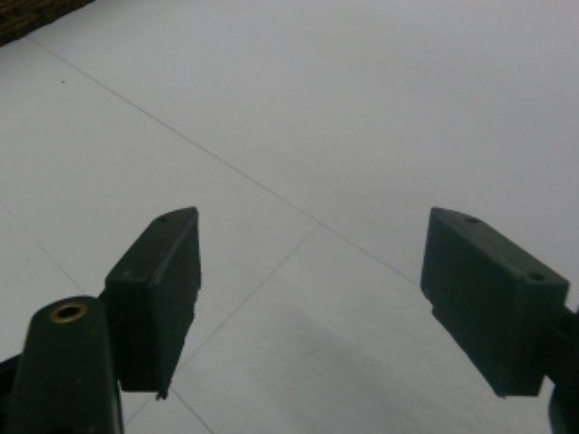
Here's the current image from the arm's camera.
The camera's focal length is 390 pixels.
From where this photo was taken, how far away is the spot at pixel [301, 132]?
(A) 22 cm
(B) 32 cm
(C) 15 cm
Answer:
A
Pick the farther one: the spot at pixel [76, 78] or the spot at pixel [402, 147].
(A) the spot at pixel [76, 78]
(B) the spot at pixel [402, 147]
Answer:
A
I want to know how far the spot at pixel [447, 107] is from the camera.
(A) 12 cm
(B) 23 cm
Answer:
B
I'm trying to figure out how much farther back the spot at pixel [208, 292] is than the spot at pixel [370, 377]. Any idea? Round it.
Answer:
2 cm
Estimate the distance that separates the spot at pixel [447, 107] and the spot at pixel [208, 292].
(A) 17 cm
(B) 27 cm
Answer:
A
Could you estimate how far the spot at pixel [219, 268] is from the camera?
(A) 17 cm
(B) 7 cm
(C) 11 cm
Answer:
A
